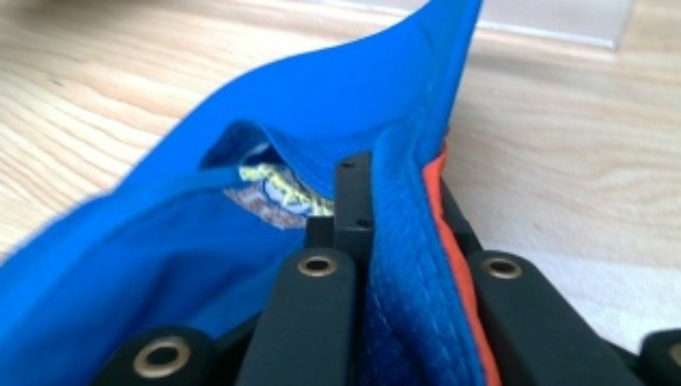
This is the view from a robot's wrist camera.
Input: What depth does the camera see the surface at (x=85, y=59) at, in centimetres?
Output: 28.1
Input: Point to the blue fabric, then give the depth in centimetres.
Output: (x=341, y=121), 18.1 centimeters
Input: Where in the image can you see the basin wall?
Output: no basin wall in this image
